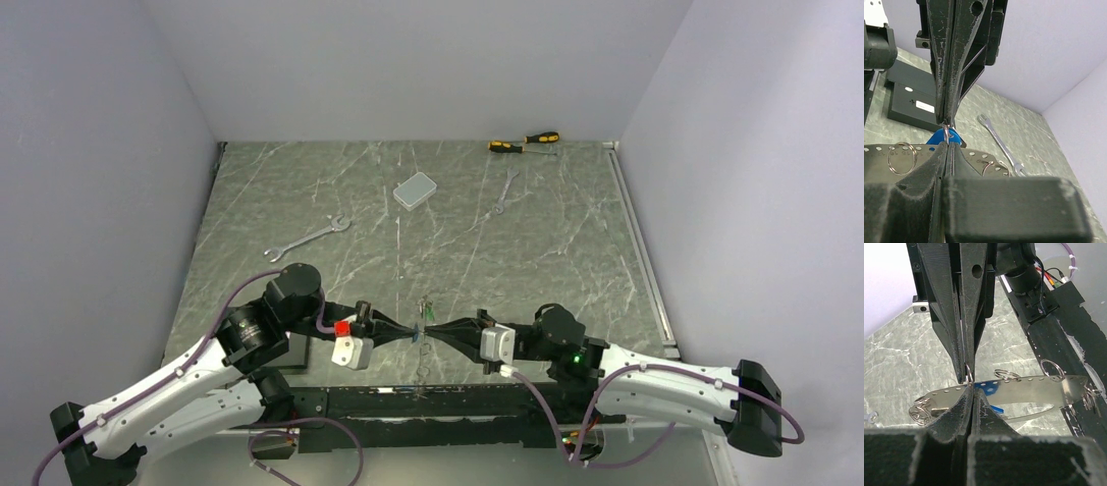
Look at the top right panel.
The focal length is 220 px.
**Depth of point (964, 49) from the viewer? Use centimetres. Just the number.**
14.7

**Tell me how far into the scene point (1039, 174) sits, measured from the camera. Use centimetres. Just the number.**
67.1

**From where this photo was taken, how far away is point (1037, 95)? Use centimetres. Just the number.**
94.7

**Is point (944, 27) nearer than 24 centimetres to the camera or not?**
Yep

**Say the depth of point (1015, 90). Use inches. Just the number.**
35.5

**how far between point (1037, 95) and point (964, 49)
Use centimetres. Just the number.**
83.5

